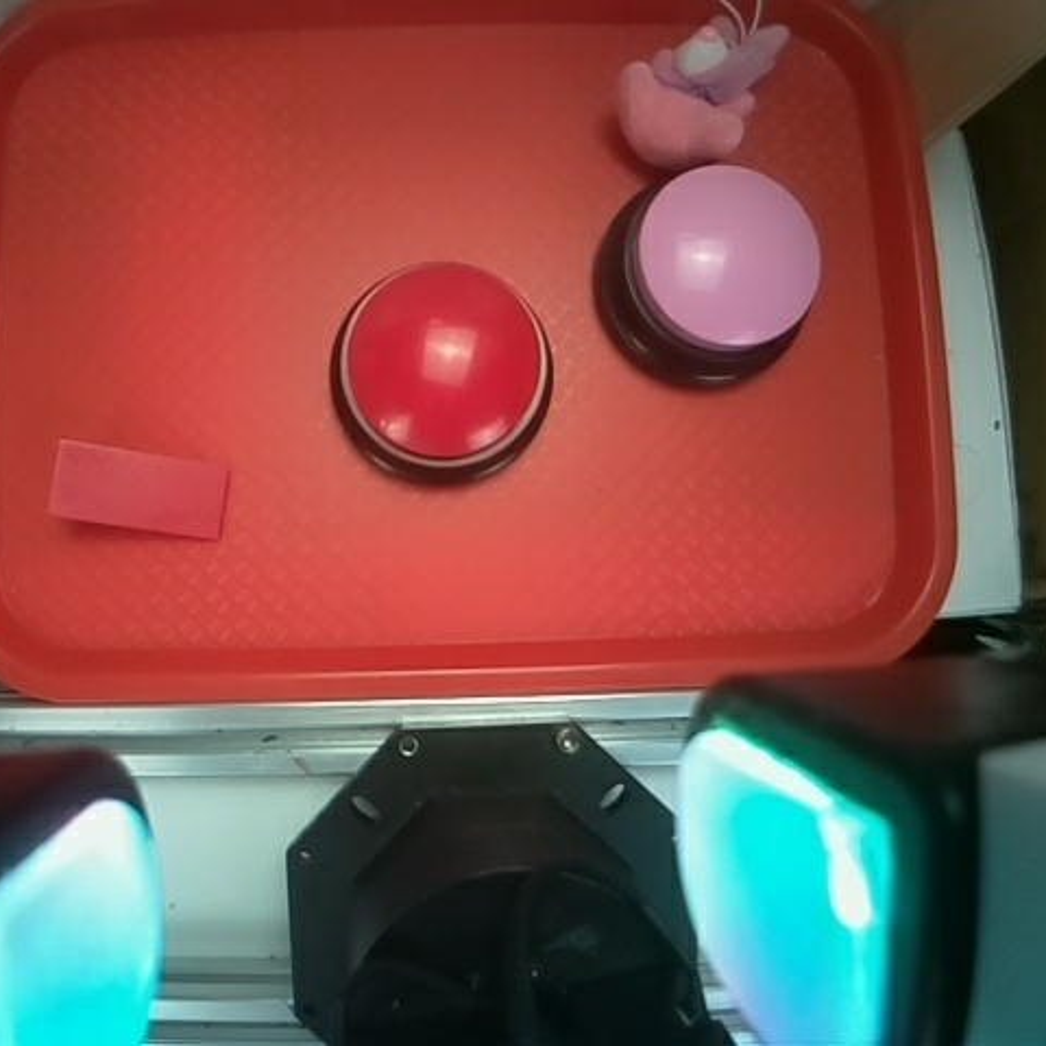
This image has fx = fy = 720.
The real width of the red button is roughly 80 millimeters.
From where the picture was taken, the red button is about 262 millimeters away.
